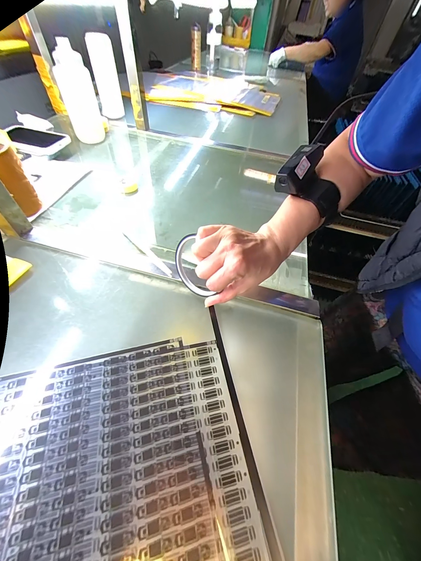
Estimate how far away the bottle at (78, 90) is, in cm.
53.7
